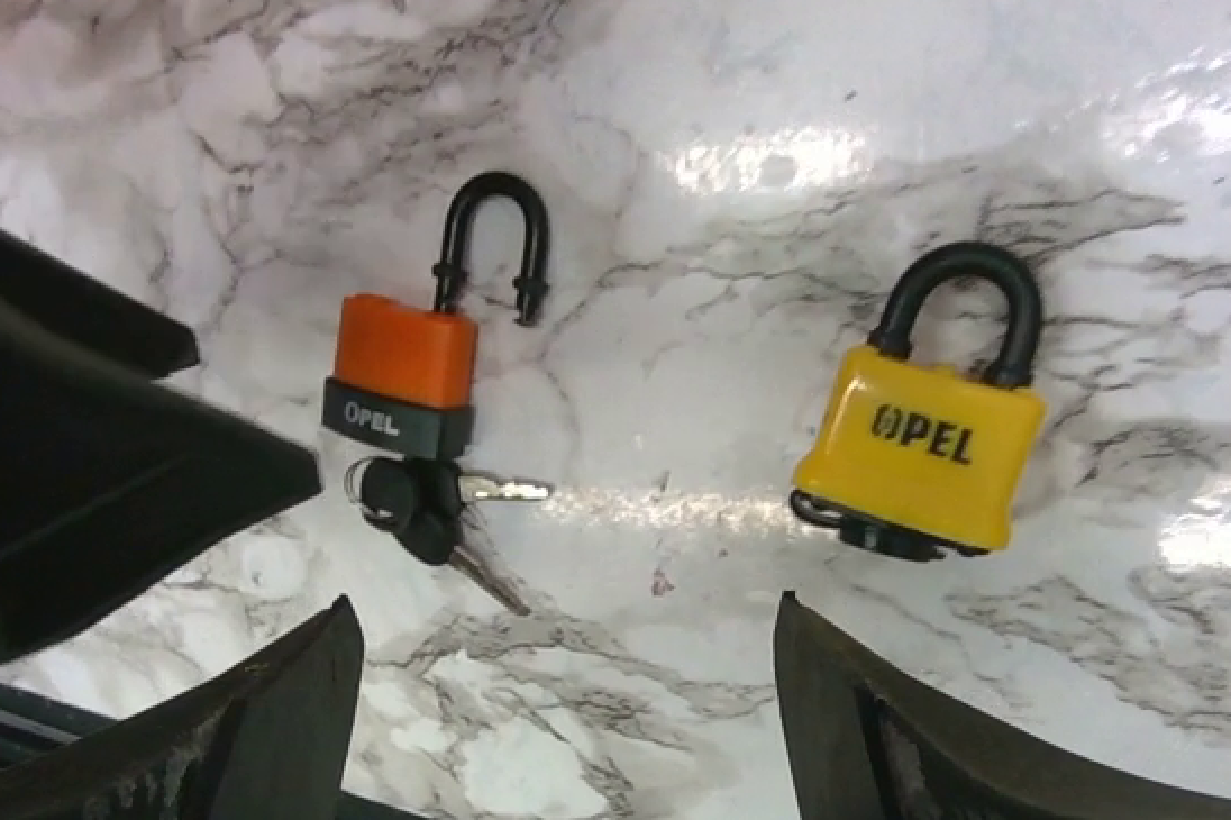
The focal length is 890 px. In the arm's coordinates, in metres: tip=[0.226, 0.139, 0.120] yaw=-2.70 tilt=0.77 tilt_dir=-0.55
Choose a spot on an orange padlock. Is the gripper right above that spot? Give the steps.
Orange padlock: at (398, 392)
Going straight down, the gripper lands at: (761, 499)
Gap right in the picture ≈ -0.103 m
Gap up in the picture ≈ 0.028 m
Picture right, in the arm's axes = (cos(yaw), sin(yaw)) = (cos(-2.70), sin(-2.70)) = (-0.904, -0.427)
Picture up, in the arm's axes = (-sin(yaw), cos(yaw)) = (0.427, -0.904)
Move = gap right × picture right + gap up × picture up = -0.103 × (-0.904, -0.427) + 0.028 × (0.427, -0.904) = (0.105, 0.019) m
New position = tip + move = (0.226, 0.139) + (0.105, 0.019) = (0.331, 0.158) m
Distance to move = √(0.105² + 0.019²) = 0.107 m
Lined up (within 0.02 m)? 0.107 ≥ 0.02, so no
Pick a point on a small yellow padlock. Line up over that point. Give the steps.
Small yellow padlock: at (913, 470)
Going straight down, the gripper lands at: (761, 499)
Gap right in the picture ≈ 0.043 m
Gap up in the picture ≈ 0.017 m
Picture right, in the arm's axes = (cos(yaw), sin(yaw)) = (cos(-2.70), sin(-2.70)) = (-0.904, -0.427)
Picture up, in the arm's axes = (-sin(yaw), cos(yaw)) = (0.427, -0.904)
Move = gap right × picture right + gap up × picture up = 0.043 × (-0.904, -0.427) + 0.017 × (0.427, -0.904) = (-0.032, -0.034) m
New position = tip + move = (0.226, 0.139) + (-0.032, -0.034) = (0.194, 0.105) m
Distance to move = √((-0.032)² + (-0.034)²) = 0.047 m
Already lined up (within 0.02 m)? 0.047 ≥ 0.02, so no
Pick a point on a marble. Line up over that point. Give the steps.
Marble: at (239, 144)
Going straight down, the gripper lands at: (761, 499)
Gap right in the picture ≈ -0.179 m
Gap up in the picture ≈ 0.105 m
Picture right, in the arm's axes = (cos(yaw), sin(yaw)) = (cos(-2.70), sin(-2.70)) = (-0.904, -0.427)
Picture up, in the arm's axes = (-sin(yaw), cos(yaw)) = (0.427, -0.904)
Move = gap right × picture right + gap up × picture up = -0.179 × (-0.904, -0.427) + 0.105 × (0.427, -0.904) = (0.207, -0.018) m
New position = tip + move = (0.226, 0.139) + (0.207, -0.018) = (0.433, 0.121) m
Distance to move = √(0.207² + (-0.018)²) = 0.208 m
Already lined up (within 0.02 m)? 0.208 ≥ 0.02, so no
